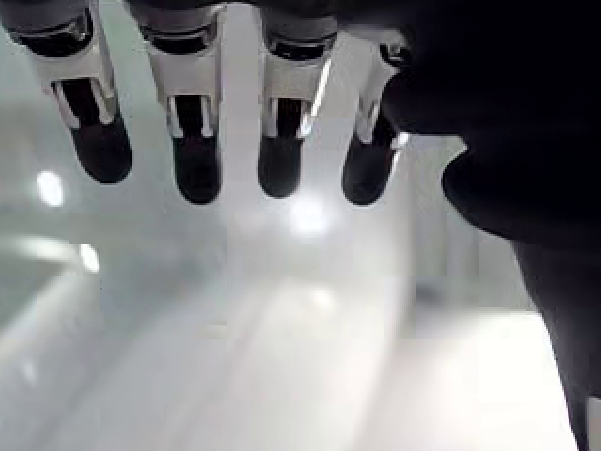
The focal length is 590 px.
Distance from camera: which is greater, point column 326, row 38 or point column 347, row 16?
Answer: Point column 326, row 38 is further away.
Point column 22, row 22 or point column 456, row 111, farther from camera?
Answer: Point column 22, row 22 sits farther back.
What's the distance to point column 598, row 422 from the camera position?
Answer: Around 2.7 inches.
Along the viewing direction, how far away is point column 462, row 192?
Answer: Maybe 2.8 inches.
